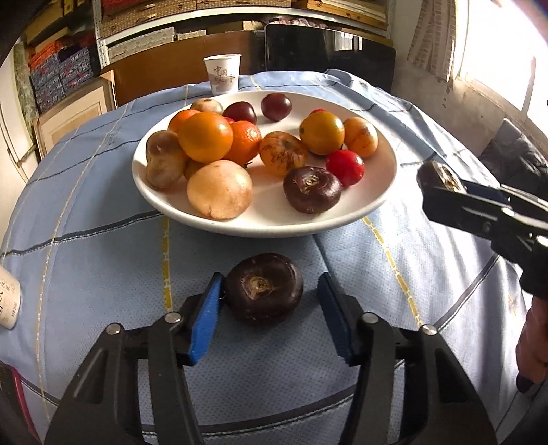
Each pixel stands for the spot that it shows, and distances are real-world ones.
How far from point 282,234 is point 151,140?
11.8 centimetres

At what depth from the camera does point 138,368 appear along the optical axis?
0.088 meters

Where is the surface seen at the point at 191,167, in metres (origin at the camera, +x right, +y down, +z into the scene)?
(-0.059, -0.044, 0.146)

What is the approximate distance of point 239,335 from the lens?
108 mm

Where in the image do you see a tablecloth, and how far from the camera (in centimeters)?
[102,246], 13.9 centimeters

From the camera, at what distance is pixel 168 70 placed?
0.808 meters

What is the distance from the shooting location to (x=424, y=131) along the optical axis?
0.959 ft

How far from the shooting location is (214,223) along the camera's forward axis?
0.358ft

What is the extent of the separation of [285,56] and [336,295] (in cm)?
124.8

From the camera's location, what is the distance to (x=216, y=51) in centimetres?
82.2

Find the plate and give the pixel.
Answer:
(376,191)

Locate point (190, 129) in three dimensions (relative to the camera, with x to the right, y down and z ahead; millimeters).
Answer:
(-54, -64, 122)

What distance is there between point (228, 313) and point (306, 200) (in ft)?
0.286

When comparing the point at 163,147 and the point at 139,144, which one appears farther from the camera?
the point at 139,144

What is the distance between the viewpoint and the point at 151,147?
0.422 feet

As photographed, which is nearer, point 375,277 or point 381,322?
point 381,322

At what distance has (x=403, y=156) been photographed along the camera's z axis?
235 mm

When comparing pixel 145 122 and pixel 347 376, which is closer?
pixel 347 376

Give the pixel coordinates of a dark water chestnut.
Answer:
(263, 289)

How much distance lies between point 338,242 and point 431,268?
8.8cm
